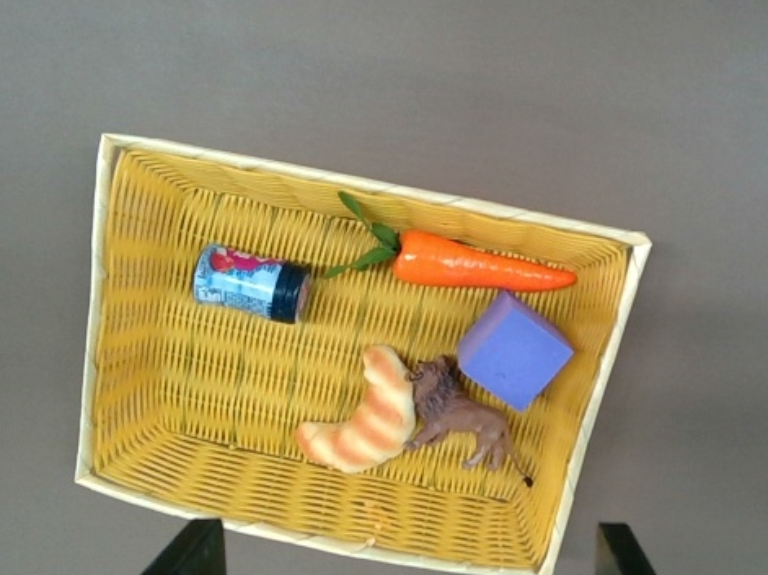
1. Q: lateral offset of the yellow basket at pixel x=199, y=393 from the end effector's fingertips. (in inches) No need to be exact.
left by 8
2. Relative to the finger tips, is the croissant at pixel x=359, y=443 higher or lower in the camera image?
higher
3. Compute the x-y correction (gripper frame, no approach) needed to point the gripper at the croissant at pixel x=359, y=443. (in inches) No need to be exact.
left by 3 and down by 4
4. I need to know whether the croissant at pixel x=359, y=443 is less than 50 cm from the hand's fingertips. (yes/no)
yes
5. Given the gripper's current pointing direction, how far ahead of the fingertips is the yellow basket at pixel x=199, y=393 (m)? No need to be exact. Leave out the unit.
0.38
